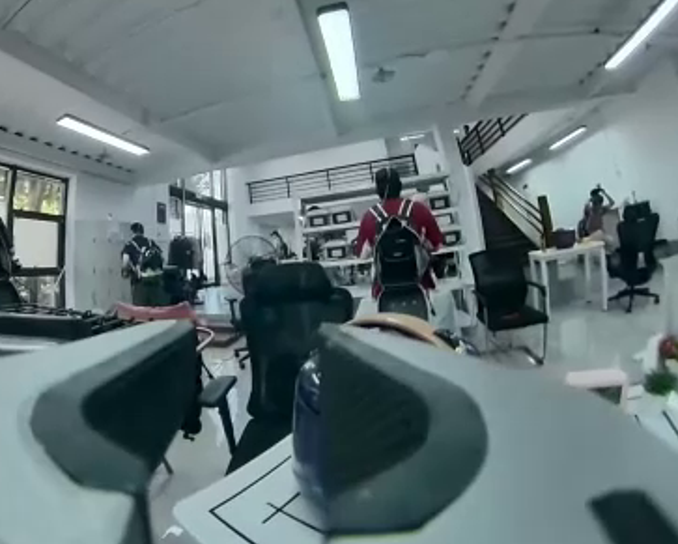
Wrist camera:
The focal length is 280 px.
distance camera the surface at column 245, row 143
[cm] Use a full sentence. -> Along the camera's viewing axis, the surface at column 245, row 143 is 362.0 cm out.
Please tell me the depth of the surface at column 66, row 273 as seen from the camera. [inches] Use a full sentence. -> From the viewpoint of this photo, the surface at column 66, row 273 is 121.2 in away.
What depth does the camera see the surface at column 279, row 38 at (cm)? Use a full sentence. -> The surface at column 279, row 38 lies at roughly 169.3 cm from the camera.
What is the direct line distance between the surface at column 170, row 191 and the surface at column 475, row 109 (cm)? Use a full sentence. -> The real-world distance between the surface at column 170, row 191 and the surface at column 475, row 109 is approximately 517.8 cm.
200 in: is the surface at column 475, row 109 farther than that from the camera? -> No.
